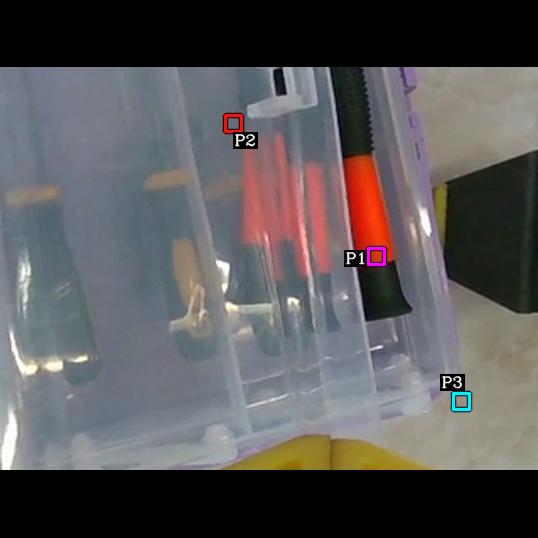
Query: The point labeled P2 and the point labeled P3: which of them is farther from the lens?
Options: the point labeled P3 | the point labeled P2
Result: the point labeled P3
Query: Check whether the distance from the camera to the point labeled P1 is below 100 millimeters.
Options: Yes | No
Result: No
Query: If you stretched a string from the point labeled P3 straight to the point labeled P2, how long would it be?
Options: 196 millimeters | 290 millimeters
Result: 196 millimeters
